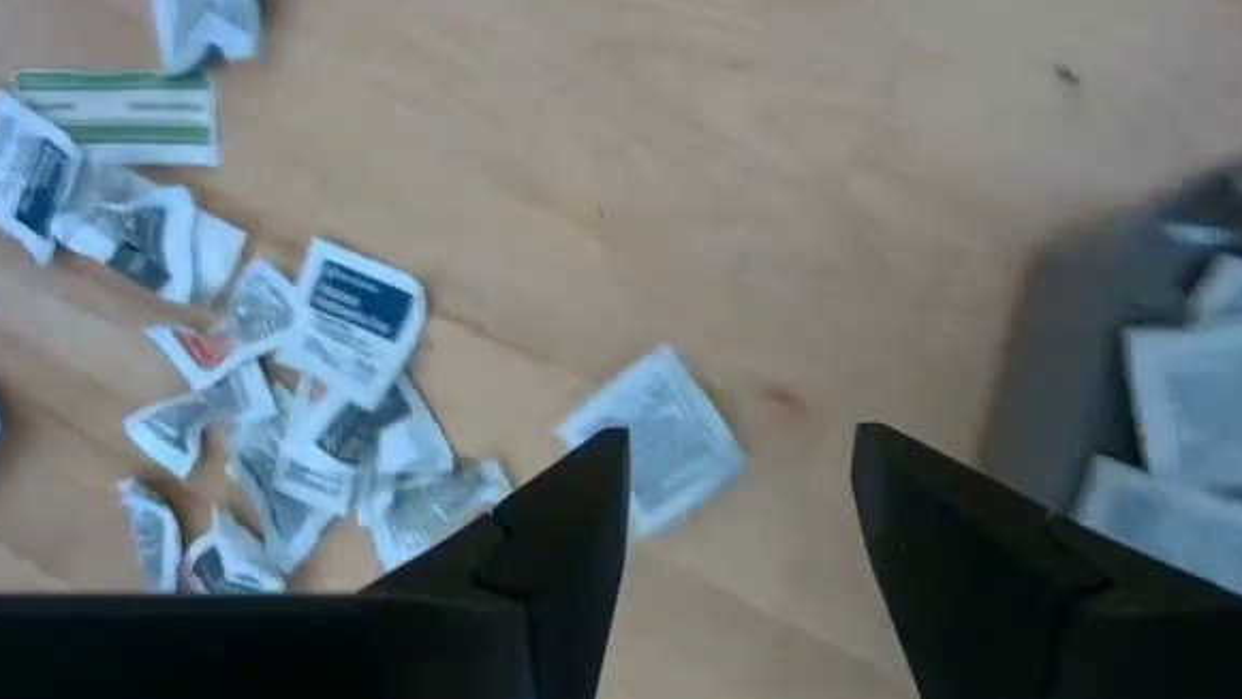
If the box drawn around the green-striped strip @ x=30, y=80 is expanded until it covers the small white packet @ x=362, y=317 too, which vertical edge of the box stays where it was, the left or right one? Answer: left
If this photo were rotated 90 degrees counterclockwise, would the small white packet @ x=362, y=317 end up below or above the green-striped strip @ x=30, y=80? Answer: above
